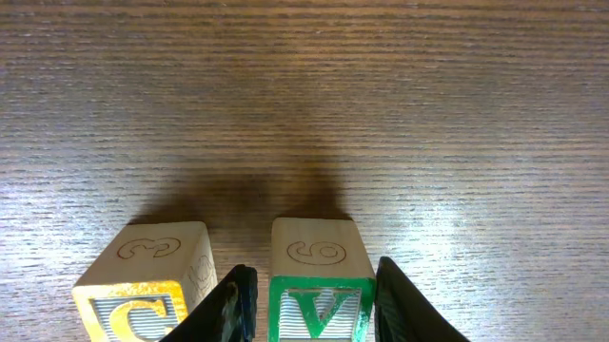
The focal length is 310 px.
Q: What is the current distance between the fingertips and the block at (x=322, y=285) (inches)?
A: 0.5 in
